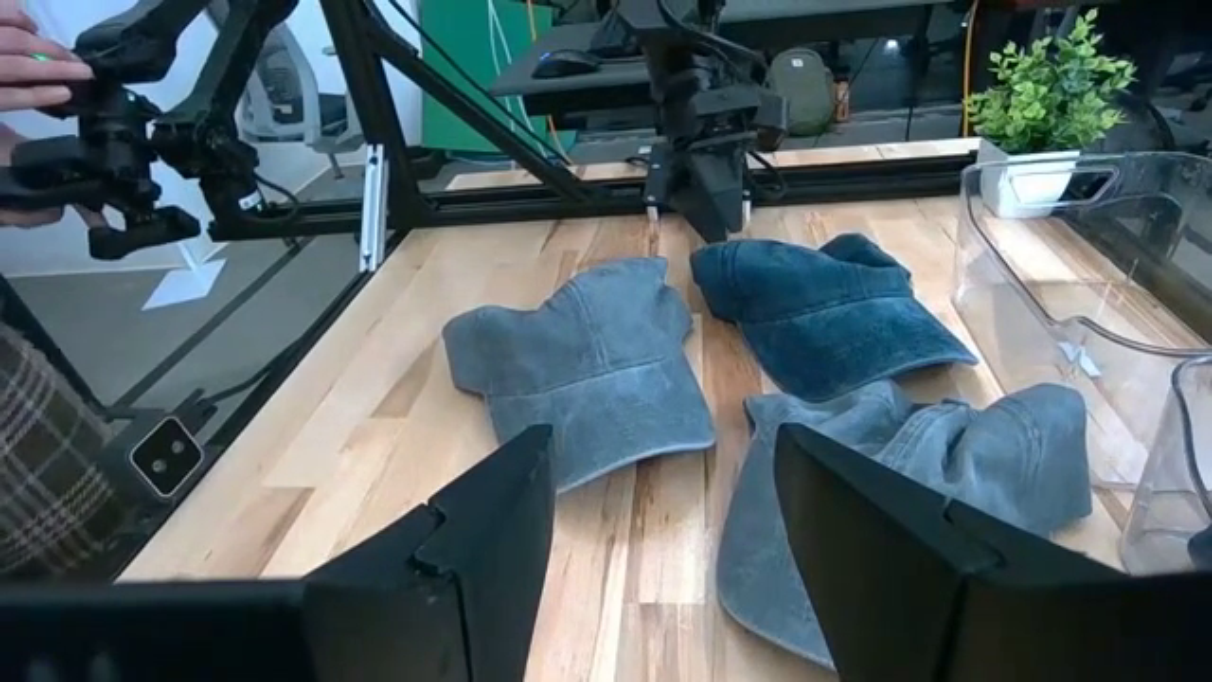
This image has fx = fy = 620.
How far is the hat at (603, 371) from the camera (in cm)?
45.1
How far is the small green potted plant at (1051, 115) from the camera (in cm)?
56.9
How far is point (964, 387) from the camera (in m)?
0.430
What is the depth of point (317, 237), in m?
0.799
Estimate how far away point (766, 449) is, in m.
0.361
